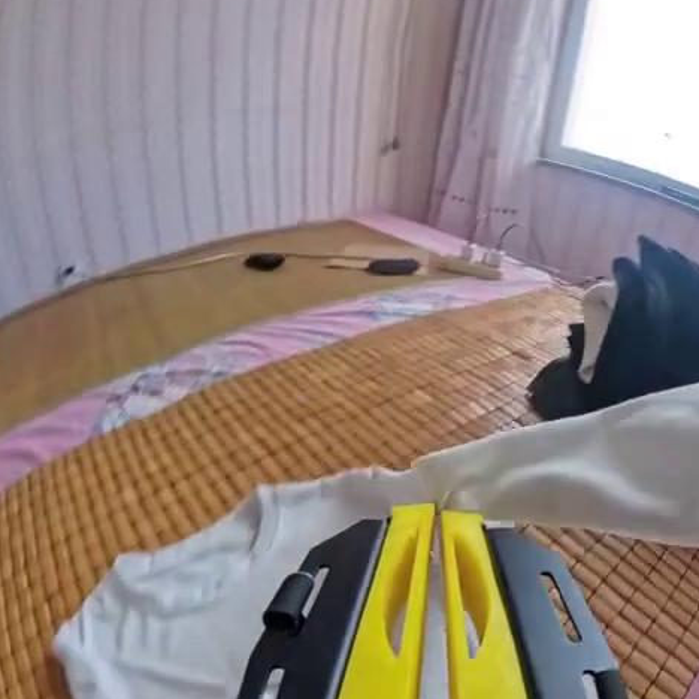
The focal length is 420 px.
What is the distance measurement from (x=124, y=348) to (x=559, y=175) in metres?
2.031

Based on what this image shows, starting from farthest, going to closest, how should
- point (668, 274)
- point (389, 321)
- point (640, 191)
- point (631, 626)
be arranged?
point (640, 191)
point (389, 321)
point (668, 274)
point (631, 626)

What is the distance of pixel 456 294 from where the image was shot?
1.287 metres

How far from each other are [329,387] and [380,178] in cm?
179.2

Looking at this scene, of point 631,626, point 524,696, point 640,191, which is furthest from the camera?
point 640,191

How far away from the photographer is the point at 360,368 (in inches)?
35.36

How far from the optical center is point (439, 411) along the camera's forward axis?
2.490 feet

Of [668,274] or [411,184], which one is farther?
[411,184]

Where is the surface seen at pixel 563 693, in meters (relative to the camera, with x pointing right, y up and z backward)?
(0.035, -0.056, -0.047)

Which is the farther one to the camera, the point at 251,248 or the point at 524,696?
the point at 251,248

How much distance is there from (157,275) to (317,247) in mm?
609

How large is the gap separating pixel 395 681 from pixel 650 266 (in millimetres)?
852

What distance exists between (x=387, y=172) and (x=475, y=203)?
1.645 feet

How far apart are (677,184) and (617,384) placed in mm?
1714

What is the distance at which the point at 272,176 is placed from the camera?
1997 millimetres

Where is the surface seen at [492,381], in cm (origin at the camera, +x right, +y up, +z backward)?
(29.6, -5.9, -85.5)

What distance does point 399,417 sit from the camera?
29.32 inches

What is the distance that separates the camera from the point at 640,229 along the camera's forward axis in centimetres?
168.1

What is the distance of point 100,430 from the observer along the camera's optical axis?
764mm

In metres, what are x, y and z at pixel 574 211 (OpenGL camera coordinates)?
(1.061, 0.772, -1.943)

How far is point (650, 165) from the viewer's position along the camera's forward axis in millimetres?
1718

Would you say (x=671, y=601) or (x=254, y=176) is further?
(x=254, y=176)

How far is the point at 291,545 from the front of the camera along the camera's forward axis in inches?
19.82
